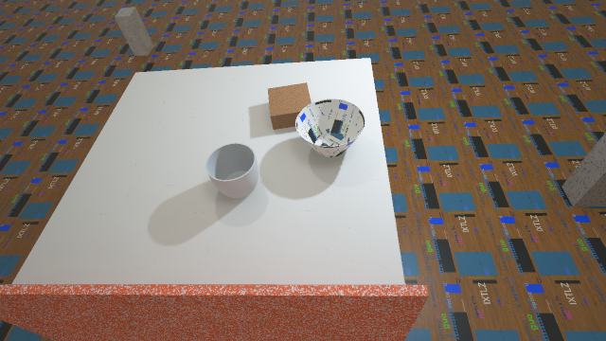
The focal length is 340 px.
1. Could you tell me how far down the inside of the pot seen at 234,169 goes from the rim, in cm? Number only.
10
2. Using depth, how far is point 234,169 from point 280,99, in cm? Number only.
29
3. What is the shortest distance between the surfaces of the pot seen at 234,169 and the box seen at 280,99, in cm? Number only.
17
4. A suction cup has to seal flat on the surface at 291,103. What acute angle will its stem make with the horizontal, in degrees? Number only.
90
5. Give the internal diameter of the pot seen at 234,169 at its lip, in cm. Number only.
13
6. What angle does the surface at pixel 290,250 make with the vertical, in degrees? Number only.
90
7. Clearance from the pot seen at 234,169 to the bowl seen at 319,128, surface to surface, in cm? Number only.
14
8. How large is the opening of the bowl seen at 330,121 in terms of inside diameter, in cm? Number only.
20
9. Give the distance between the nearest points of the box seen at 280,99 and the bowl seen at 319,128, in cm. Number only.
3
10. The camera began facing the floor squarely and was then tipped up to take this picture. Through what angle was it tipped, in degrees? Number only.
40
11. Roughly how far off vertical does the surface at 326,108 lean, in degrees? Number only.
26
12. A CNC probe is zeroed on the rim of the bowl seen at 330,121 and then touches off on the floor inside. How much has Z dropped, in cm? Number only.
10
